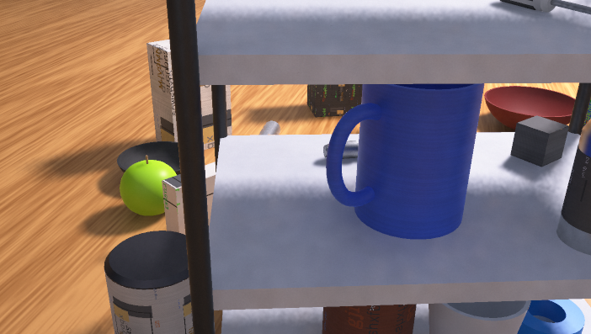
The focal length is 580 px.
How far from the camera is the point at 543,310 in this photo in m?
0.524

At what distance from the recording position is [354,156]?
1.618ft

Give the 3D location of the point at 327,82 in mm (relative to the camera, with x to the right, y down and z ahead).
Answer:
(16, -41, 285)

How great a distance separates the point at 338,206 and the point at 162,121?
19.41 inches

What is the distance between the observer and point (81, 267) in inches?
23.88

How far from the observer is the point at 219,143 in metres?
0.537

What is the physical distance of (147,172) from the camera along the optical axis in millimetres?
673

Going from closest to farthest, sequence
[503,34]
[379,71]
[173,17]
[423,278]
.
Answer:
1. [173,17]
2. [379,71]
3. [503,34]
4. [423,278]

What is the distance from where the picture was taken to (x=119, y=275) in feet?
1.364

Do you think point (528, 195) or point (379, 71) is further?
point (528, 195)

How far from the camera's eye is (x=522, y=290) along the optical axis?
0.350 meters

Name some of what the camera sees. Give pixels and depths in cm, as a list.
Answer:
- can (151,304): 41.5 cm
- cube (539,140): 48.5 cm
- bowl (528,104): 103.2 cm

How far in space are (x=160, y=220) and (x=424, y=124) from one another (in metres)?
0.429

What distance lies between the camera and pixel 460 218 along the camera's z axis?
398 millimetres

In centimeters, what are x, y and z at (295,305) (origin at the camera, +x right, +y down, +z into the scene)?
(0.0, 8.2, 34.4)

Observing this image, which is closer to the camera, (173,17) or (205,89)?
(173,17)

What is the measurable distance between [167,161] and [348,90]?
34.5cm

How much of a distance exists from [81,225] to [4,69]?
718mm
